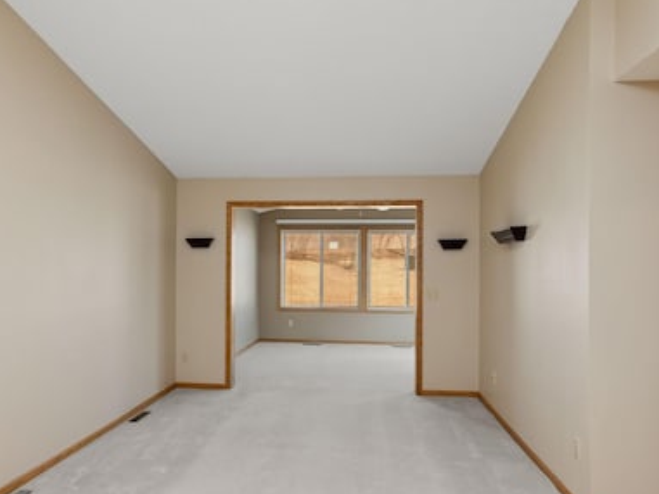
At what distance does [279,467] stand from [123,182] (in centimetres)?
253

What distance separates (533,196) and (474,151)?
1233 millimetres

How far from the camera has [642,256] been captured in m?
2.31

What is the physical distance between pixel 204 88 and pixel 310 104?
758 mm

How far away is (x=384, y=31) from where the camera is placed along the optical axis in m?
2.85

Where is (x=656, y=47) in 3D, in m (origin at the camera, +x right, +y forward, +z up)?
(1.32, 2.06, 0.80)

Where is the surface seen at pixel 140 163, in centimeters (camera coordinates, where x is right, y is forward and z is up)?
(-164, 422, 72)

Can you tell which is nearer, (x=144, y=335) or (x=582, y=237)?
(x=582, y=237)

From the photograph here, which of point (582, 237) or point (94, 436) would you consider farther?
point (94, 436)

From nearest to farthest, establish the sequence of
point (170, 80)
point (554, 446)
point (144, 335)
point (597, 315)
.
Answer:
point (597, 315)
point (554, 446)
point (170, 80)
point (144, 335)

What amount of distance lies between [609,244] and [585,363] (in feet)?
1.92

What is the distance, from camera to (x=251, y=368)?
6147 millimetres

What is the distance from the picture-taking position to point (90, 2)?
2.67 m

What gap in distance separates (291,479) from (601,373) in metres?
1.76

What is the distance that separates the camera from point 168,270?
191 inches

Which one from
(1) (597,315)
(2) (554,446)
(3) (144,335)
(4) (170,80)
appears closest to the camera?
(1) (597,315)

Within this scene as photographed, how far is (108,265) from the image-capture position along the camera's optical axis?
369 cm

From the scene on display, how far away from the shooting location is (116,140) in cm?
381

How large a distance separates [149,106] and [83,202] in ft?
2.91

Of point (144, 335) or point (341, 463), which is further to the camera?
point (144, 335)

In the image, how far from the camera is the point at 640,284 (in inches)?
90.6

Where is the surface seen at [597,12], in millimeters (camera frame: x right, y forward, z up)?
(1281, 2438, 1116)

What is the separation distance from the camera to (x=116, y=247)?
12.5 ft
